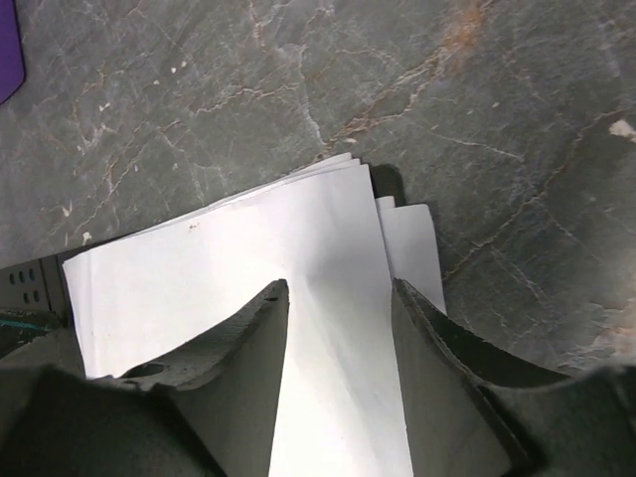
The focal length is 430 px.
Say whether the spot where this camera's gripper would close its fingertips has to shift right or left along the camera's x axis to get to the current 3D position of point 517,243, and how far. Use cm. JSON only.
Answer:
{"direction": "right", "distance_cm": 5.5}

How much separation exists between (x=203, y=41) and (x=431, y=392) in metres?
0.179

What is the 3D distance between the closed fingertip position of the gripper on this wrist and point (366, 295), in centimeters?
1.7

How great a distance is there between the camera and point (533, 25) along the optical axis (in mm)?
122

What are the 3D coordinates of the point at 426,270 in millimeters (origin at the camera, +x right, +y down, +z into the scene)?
(38, 11, 148)

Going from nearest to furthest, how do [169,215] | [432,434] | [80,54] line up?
1. [432,434]
2. [169,215]
3. [80,54]

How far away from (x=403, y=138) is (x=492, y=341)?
7.5cm

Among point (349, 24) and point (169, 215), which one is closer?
point (349, 24)

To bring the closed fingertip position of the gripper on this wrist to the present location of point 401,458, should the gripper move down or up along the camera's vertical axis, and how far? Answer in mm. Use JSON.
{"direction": "down", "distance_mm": 66}

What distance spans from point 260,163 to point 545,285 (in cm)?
11.8

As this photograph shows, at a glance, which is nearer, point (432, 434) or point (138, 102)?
point (432, 434)

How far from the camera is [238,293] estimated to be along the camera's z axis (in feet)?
0.647

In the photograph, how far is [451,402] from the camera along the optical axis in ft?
0.216

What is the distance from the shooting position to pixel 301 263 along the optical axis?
0.177m

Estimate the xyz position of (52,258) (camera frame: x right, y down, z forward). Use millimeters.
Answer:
(-170, 13, 284)

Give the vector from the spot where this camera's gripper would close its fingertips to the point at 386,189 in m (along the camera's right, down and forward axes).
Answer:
(0.017, -0.035, 0.004)

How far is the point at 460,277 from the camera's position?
0.142 meters

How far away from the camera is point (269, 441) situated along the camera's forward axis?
109mm

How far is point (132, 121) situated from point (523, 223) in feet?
0.637

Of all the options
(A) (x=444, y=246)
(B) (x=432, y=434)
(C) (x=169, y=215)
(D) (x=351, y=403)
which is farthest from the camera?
(C) (x=169, y=215)

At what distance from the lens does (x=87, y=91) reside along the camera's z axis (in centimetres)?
24.5

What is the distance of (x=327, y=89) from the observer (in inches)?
6.39

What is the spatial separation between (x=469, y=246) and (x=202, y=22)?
0.496ft

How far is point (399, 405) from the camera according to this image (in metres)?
0.159

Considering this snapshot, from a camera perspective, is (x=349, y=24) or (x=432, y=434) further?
(x=349, y=24)

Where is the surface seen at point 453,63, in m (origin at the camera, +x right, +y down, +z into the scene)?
(0.044, -0.056, 0.136)

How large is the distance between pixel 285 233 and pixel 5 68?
22.2cm
